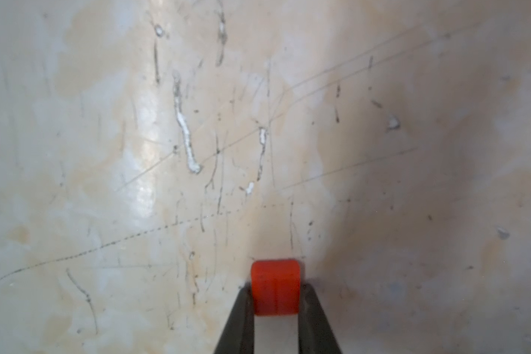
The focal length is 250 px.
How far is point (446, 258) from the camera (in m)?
0.093
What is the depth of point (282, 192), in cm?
8.4
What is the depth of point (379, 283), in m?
0.096
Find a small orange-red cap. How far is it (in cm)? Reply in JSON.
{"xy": [276, 283], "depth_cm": 8.9}
